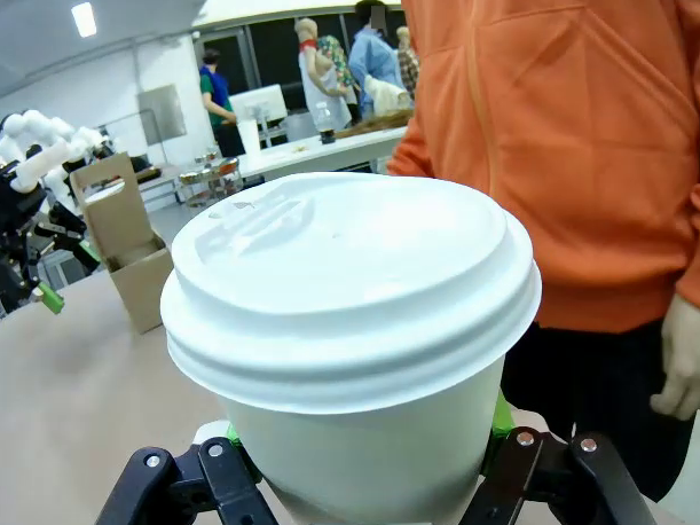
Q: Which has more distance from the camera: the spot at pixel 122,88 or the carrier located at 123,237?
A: The spot at pixel 122,88
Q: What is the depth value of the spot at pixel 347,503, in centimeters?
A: 9.3 centimeters
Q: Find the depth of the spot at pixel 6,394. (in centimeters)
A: 39.9 centimeters
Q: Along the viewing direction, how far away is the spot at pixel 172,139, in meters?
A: 5.677 meters
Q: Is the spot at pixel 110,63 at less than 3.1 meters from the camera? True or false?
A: False
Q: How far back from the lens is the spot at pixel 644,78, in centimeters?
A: 23.1 centimeters
